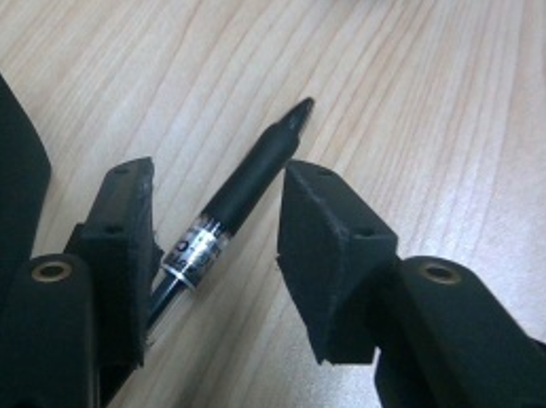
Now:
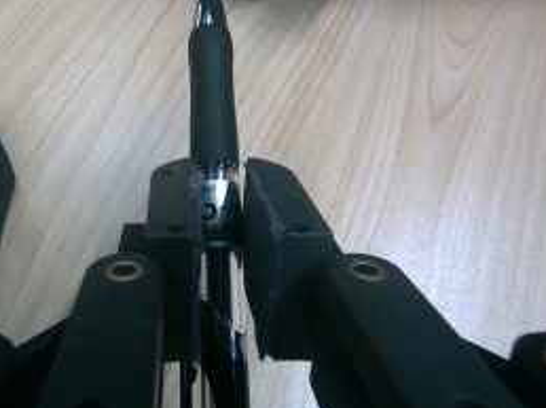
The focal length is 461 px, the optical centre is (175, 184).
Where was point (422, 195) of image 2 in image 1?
[540, 188]
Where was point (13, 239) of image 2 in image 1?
[49, 238]
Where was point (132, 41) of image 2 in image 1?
[181, 9]
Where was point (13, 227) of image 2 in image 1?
[49, 223]
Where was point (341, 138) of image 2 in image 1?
[434, 118]
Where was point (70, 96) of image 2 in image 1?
[112, 73]
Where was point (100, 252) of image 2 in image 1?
hidden
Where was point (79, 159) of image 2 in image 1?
[122, 145]
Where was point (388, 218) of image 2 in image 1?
[497, 217]
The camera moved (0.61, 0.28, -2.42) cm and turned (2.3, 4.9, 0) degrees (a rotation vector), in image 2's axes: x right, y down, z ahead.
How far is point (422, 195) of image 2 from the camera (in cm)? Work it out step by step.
In image 1: (540, 188)
Lens distortion: small
Corrected for the turn = (540, 188) rotated by (-2.3, -4.9, 0) degrees = (480, 206)
Disparity in x = 480 − 422 = 58 px
Pixels from centre = 480 − 175 = 305 px
Depth = (focal length × move right − pixels from centre × move ahead) ÷ disparity = (461 × 0.61 − 305 × (-2.42)) ÷ 58 = (281.21 − (-738.1)) ÷ 58 = 1019.31 ÷ 58 = 17.6 cm
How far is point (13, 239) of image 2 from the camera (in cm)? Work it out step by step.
In image 1: (49, 238)
Lens distortion: small
Corrected for the turn = (49, 238) rotated by (-2.3, -4.9, 0) degrees = (5, 259)
Disparity in y = 259 − 239 = 20 px
Pixels from centre = 259 − 184 = 75 px
Depth = (focal length × move down − pixels from centre × move ahead) ÷ disparity = (461 × 0.28 − 75 × (-2.42)) ÷ 20 = (129.08 − (-181.5)) ÷ 20 = 310.58 ÷ 20 = 15.5 cm
